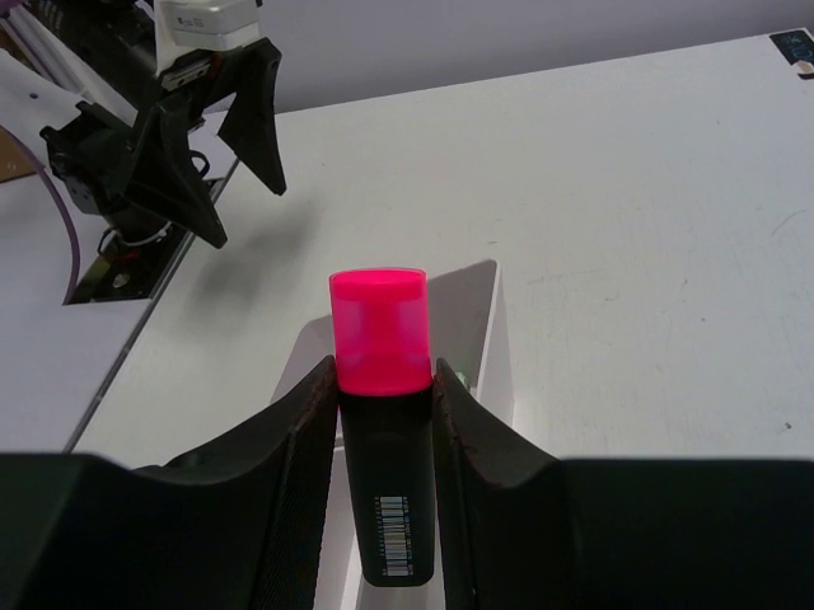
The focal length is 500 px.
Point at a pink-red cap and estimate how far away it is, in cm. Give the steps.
Pixel: (379, 333)
Endpoints: (377, 268), (384, 395)
Apparent size = √((384 − 377)² + (395 − 268)²) = 127 px
True size ≈ 3.4 cm
Depth = focal length × true size ÷ apparent size = 500 × 3.4 ÷ 127 = 13.4 cm
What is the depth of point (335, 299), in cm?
13.3
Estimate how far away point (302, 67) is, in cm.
72.9
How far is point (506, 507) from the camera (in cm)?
4.6
